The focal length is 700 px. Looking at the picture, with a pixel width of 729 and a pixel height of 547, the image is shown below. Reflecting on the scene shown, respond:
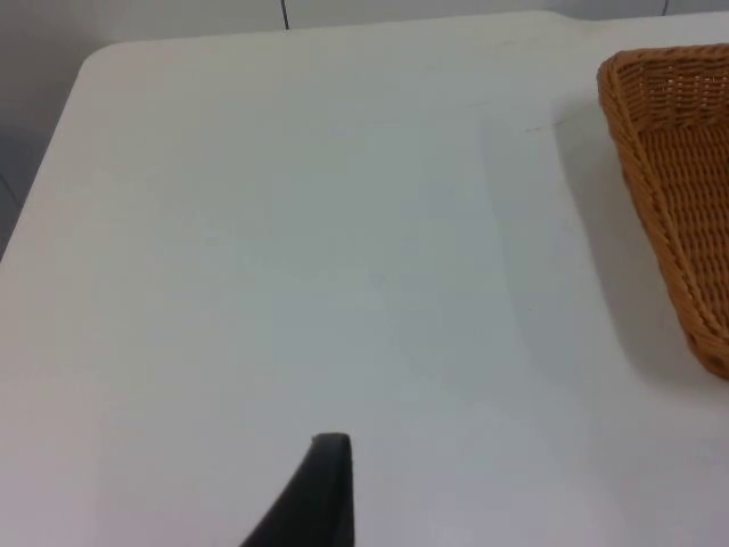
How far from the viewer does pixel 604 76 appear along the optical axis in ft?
1.82

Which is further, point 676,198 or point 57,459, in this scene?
point 676,198

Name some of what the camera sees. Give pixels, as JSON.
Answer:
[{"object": "basket", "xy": [672, 194]}]

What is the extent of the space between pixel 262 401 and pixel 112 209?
240 millimetres

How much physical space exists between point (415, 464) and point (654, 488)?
5.25 inches

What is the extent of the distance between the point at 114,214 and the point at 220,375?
0.20 m

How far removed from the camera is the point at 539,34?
711 millimetres

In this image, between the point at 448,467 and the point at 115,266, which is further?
the point at 115,266

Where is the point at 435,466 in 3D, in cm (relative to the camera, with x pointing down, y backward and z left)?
(10.5, -40.9, -3.9)

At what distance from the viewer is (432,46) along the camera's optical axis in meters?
0.71

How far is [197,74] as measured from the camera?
70.8 cm

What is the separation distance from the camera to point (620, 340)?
0.46 metres

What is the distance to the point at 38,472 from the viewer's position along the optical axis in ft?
1.39

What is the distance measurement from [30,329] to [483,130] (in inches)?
15.63

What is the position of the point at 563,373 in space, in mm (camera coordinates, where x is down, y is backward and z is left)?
(55, -446, -124)

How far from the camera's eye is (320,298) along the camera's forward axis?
50.0 centimetres

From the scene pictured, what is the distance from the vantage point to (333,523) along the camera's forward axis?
9.8 centimetres

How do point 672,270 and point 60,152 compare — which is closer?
point 672,270
